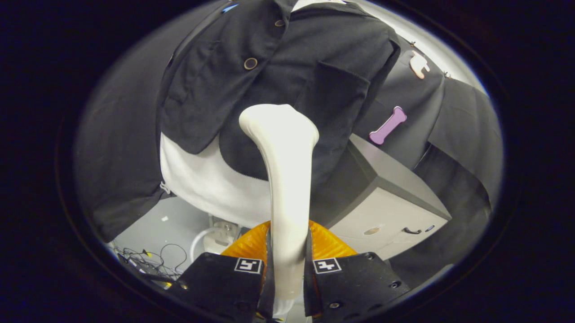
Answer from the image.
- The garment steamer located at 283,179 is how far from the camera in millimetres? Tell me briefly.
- Looks like 119 mm.
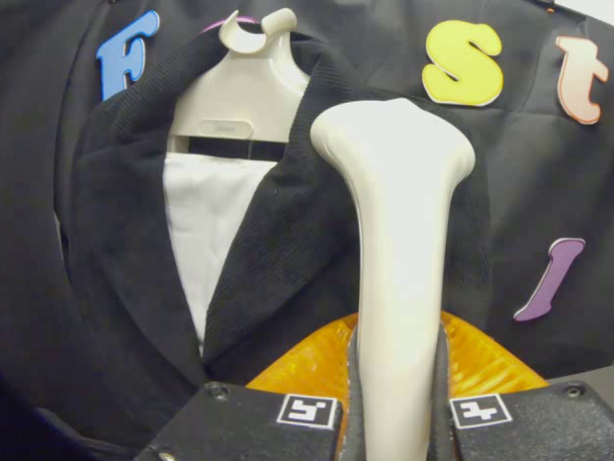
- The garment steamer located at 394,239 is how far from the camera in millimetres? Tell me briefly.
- Looks like 114 mm.
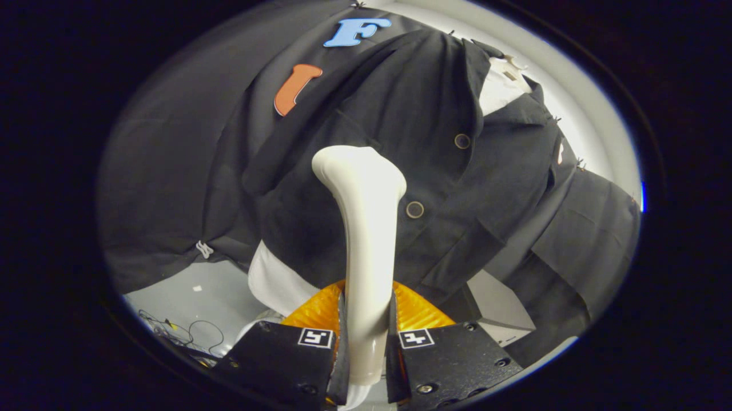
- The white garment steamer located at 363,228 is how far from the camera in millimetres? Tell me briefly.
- Looks like 119 mm.
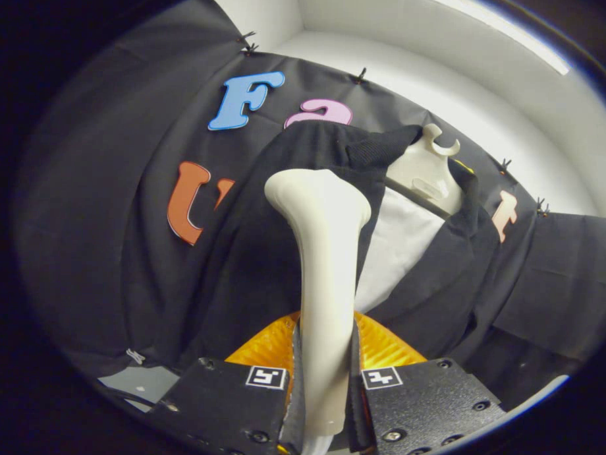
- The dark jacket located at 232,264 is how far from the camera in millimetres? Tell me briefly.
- Looks like 218 mm.
